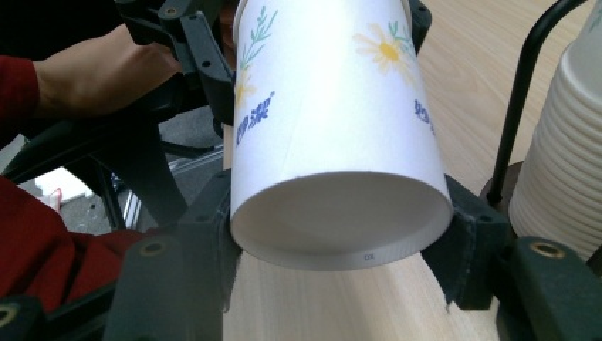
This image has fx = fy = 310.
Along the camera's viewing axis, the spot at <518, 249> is 6.2 centimeters out.
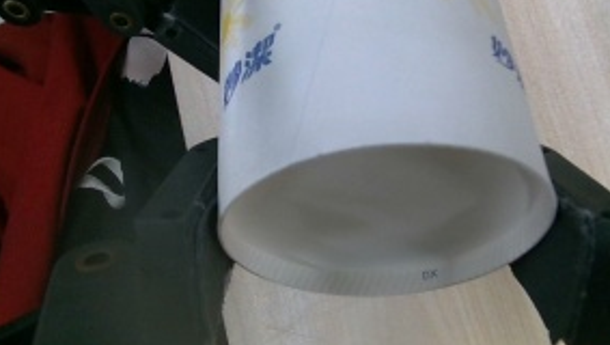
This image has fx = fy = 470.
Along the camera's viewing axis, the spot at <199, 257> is 6.3 centimeters out.
